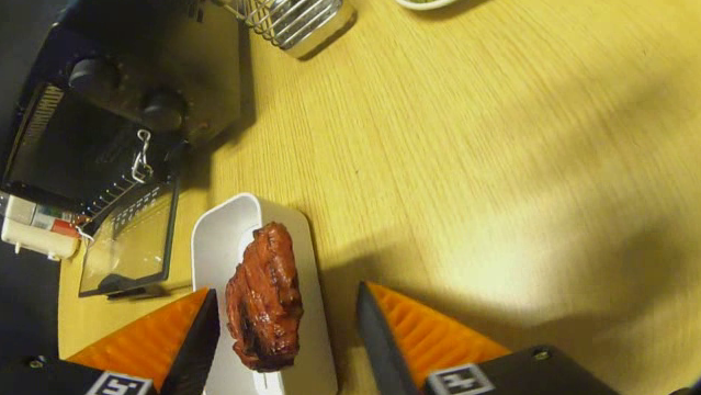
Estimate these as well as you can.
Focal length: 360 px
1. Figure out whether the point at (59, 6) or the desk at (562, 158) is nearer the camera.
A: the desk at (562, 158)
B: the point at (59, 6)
A
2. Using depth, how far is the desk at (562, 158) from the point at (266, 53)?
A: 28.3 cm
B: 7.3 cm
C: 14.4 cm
A
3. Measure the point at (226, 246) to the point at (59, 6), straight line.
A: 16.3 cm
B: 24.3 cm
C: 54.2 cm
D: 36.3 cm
C
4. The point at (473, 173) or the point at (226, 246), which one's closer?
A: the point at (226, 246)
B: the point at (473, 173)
B
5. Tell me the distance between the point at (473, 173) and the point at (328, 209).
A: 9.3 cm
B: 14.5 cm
A
